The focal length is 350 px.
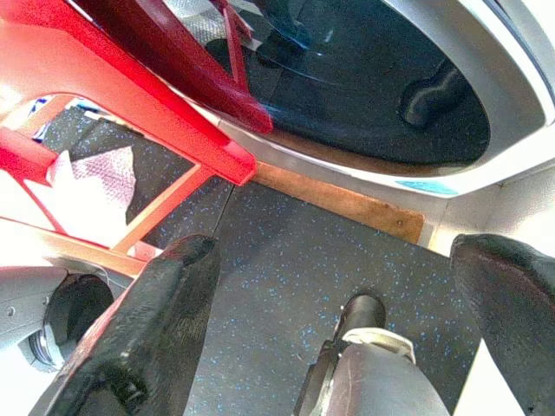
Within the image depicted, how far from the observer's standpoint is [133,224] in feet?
1.887

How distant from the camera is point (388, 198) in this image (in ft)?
2.465

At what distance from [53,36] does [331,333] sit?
0.561m

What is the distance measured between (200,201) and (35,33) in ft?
1.417

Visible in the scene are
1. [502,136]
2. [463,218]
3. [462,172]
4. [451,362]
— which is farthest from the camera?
[463,218]

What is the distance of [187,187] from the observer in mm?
578

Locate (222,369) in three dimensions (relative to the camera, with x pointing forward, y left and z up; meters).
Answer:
(0.643, 0.103, -0.305)

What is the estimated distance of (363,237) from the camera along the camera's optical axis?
621 mm

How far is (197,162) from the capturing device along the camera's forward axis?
550 mm

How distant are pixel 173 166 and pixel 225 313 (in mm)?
313

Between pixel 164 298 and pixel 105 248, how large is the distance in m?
0.572

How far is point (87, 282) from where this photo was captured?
33.2 cm

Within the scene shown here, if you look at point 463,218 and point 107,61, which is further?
point 463,218

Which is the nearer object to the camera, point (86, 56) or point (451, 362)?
point (86, 56)

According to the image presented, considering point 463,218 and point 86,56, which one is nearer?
point 86,56

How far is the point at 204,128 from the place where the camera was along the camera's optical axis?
51.7 cm

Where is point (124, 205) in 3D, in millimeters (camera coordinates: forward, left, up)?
(736, 324, -4)

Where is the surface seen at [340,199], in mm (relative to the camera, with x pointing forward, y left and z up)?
(701, -124, 8)

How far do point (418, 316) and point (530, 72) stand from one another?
1.662 ft

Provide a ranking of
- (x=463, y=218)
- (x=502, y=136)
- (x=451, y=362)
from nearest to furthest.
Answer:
(x=502, y=136) → (x=451, y=362) → (x=463, y=218)

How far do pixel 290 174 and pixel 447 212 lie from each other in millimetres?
346

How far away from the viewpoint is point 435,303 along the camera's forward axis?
0.585m

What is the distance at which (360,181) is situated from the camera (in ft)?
2.429
